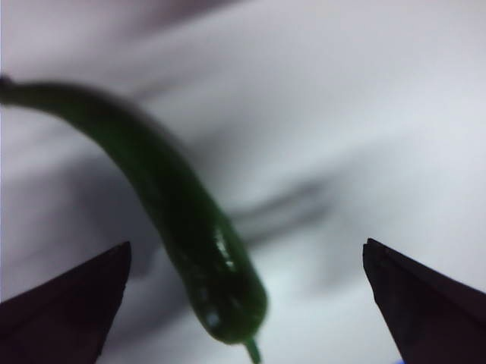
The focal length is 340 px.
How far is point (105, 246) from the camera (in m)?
0.170
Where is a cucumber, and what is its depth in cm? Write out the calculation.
Location: (190, 236)
Edges: (52, 83), (264, 318)
Size in the image = √((264 − 52)² + (318 − 83)²) = 316 px
True size ≈ 14.8 cm
Distance = focal length × true size / size in the image = 340 × 14.8 / 316 = 15.9 cm
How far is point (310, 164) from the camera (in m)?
0.183
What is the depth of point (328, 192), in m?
0.184
